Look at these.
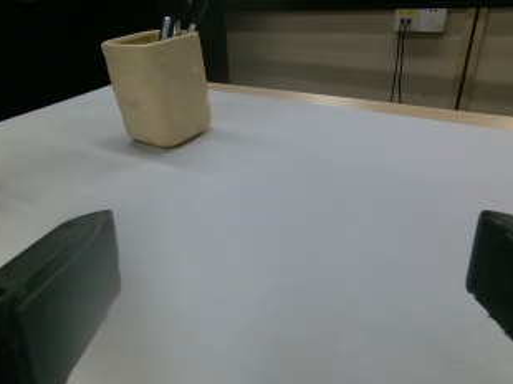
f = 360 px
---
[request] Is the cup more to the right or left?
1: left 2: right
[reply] 1
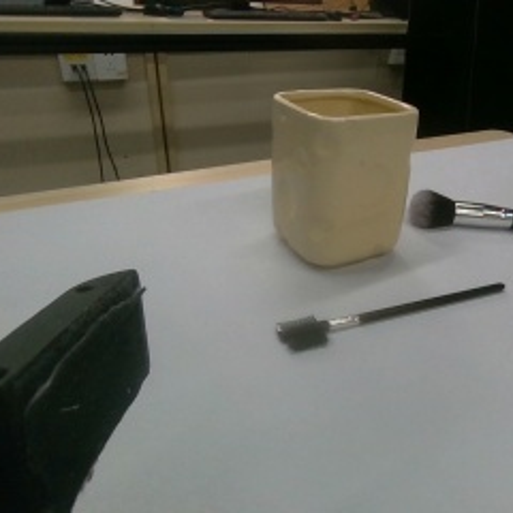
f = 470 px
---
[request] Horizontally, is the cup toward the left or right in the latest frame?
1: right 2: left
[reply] 1
